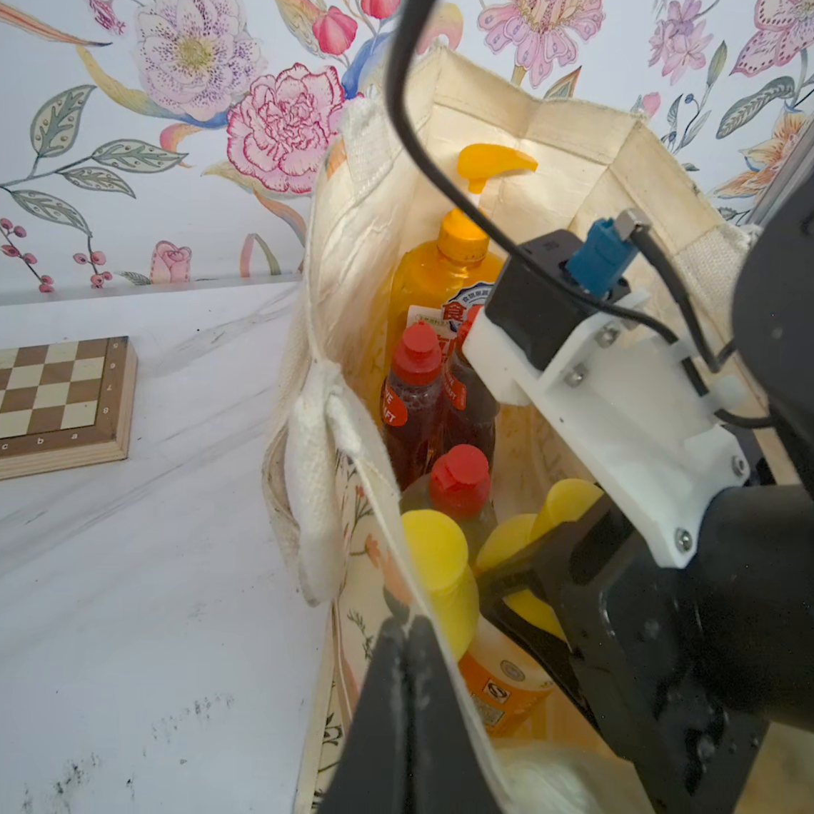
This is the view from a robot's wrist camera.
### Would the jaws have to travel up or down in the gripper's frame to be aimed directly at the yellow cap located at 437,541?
down

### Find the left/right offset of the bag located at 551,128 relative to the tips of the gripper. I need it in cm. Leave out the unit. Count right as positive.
+9.0

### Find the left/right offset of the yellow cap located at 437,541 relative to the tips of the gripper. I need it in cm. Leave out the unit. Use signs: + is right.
+1.1

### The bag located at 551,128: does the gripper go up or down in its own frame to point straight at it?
up

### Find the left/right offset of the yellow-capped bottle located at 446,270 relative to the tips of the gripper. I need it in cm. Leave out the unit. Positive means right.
+2.6

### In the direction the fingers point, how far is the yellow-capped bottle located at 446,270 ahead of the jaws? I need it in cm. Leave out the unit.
26.4

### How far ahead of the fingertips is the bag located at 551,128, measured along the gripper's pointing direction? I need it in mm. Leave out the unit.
274

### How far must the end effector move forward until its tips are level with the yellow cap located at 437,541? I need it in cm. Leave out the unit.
7.2

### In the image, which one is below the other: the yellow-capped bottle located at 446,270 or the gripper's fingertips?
the gripper's fingertips

